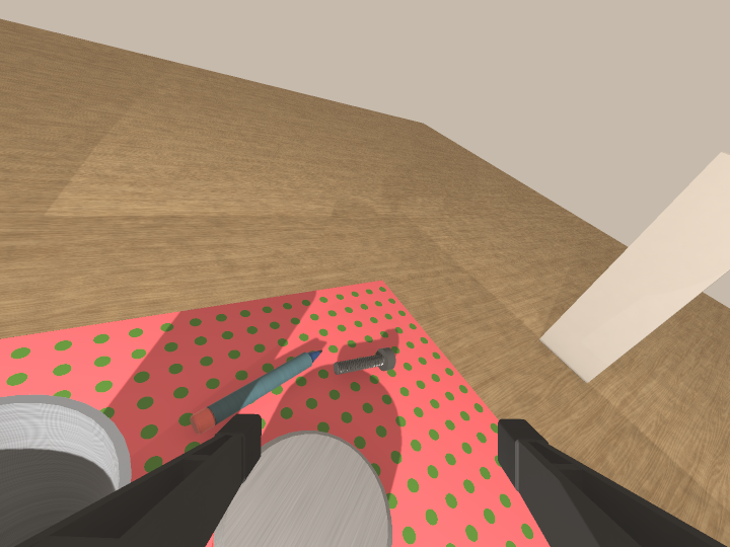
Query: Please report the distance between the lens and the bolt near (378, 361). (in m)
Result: 0.268 m
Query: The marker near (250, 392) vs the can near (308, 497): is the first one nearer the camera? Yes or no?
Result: no
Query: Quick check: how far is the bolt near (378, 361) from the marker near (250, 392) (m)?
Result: 0.103 m
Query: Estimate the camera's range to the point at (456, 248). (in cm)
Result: 211.7 cm
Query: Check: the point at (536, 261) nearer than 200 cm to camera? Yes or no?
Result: no
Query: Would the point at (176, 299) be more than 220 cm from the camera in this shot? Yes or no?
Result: no
